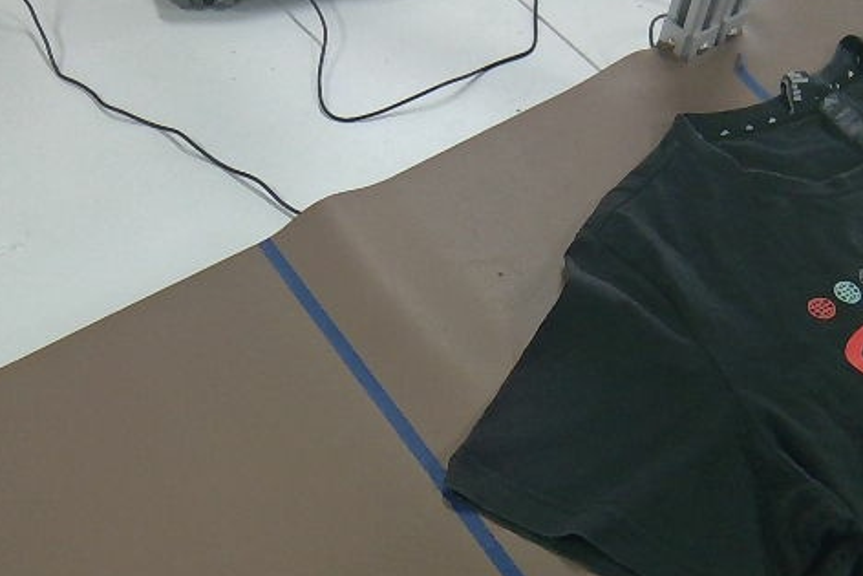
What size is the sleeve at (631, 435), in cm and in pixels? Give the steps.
Physical size ≈ 17.7 cm
Edges: (517, 367), (775, 522)
Size in the image = √((775 − 517)² + (522 − 367)²) = 301 px
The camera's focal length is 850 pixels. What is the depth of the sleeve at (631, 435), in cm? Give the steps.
Depth = focal length × physical size / size in the image = 850 × 17.7 / 301 = 50.0 cm
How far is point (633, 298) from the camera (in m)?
0.559
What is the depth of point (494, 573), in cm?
47.9
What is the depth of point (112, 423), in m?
0.525
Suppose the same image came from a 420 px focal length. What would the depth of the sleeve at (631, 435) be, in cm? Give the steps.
Depth = focal length × physical size / size in the image = 420 × 17.7 / 301 = 24.7 cm
